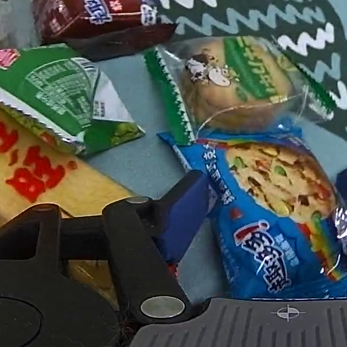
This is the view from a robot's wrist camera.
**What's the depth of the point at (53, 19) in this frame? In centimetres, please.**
18.1 cm from the camera.

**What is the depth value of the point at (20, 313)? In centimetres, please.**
That's 6.9 cm.

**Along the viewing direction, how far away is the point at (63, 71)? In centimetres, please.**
About 14.3 cm.

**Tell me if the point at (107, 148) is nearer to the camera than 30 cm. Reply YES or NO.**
YES.

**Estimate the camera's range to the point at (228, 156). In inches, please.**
It's roughly 6.8 in from the lens.

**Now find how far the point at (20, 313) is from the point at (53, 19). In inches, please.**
Somewhere around 5.8 in.

